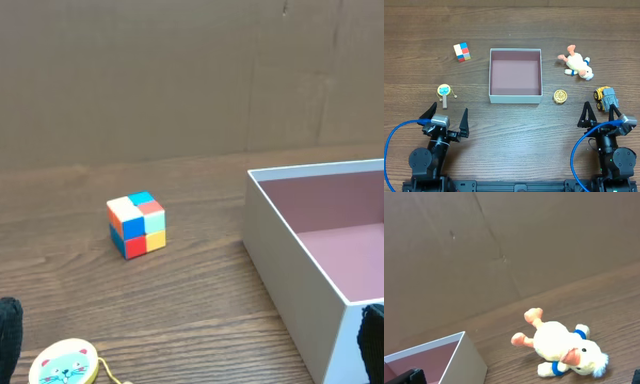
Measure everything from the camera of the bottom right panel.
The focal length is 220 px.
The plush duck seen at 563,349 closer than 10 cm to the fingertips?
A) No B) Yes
A
